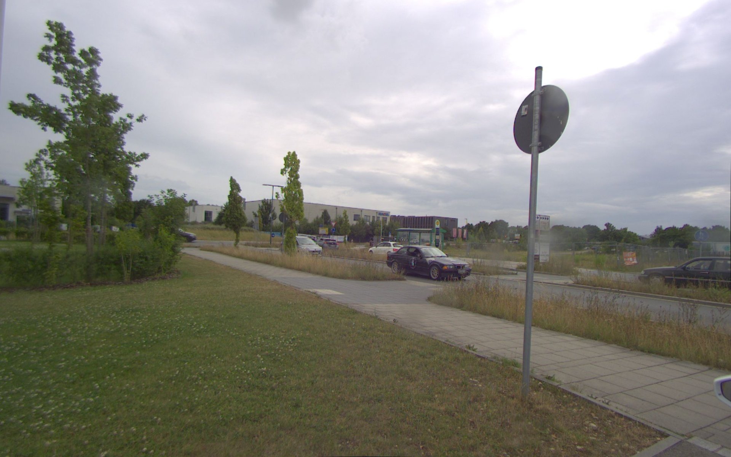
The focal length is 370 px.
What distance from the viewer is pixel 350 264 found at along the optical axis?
1521cm

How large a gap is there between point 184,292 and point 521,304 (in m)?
7.15

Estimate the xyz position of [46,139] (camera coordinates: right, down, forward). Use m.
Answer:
(-7.26, -1.98, 8.46)

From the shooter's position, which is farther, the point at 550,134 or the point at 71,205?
the point at 71,205

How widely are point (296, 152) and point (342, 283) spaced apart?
1173 cm

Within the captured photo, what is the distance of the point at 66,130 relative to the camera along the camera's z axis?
924 centimetres

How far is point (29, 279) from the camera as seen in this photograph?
8321 mm

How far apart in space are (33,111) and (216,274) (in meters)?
5.83

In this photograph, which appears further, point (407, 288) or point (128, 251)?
point (407, 288)

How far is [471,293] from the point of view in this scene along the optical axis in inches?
356

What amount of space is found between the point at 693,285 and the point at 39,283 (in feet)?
58.1

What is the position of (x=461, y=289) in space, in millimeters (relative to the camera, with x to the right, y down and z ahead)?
(2408, 1448, 9693)

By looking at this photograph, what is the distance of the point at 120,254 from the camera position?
9.43 m

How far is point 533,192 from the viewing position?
3377 millimetres

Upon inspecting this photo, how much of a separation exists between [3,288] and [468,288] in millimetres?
10457

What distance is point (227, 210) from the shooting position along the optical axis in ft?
97.5

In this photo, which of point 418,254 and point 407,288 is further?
point 418,254

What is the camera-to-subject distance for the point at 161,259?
37.8 feet

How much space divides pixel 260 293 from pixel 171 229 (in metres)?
5.75

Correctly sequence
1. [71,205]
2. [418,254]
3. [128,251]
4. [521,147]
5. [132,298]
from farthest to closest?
[71,205], [418,254], [128,251], [132,298], [521,147]

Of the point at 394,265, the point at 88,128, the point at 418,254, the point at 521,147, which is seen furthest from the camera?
the point at 418,254

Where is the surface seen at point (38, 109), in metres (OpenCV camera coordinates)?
(-8.16, -2.89, 9.27)

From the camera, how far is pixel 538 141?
337 cm
